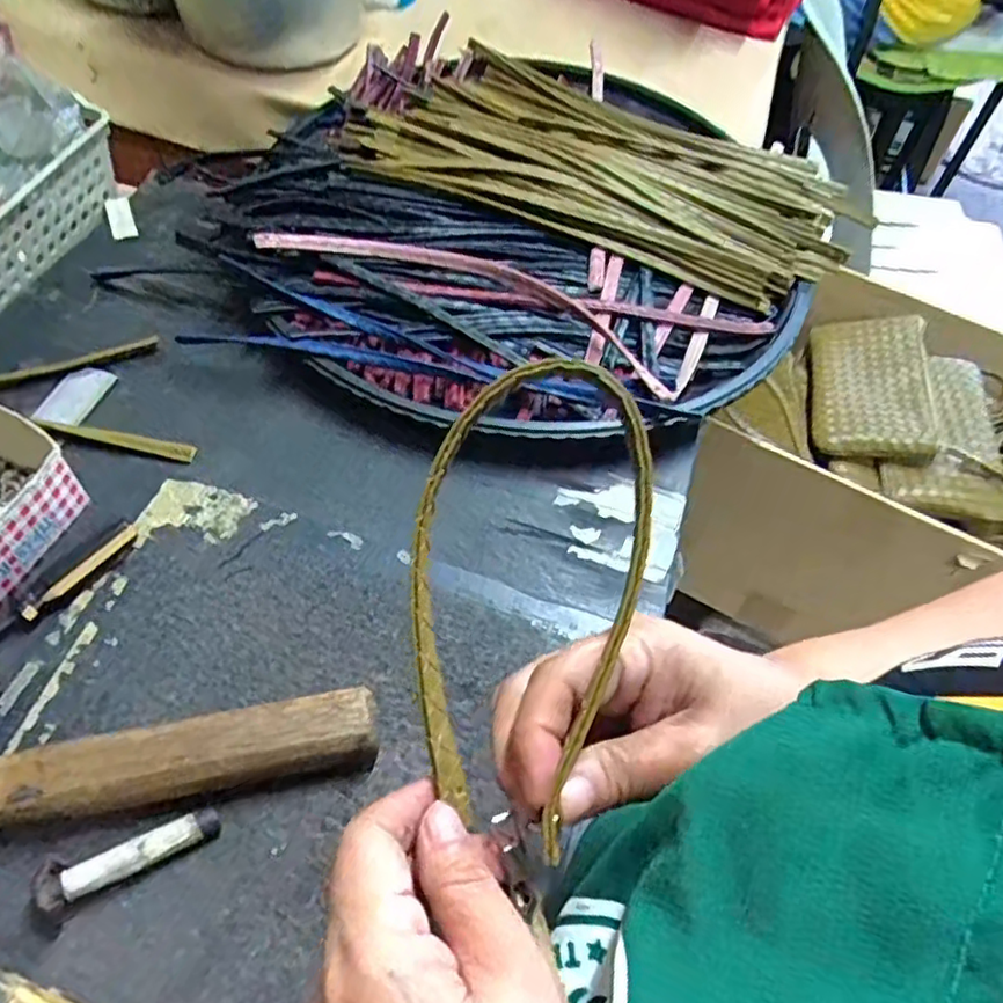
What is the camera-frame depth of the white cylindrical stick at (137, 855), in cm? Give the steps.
Edge pixels: (31, 896), (216, 811)
Physical size parallel to the image plane ≈ 8.4 cm
Size in pixels = √((216 - 31)² + (896 - 811)²) = 204 px
Focal length ≈ 750 px
Distance from the camera = focal length × physical size / size in pixels = 750 × 8.4 / 204 = 30.9 cm
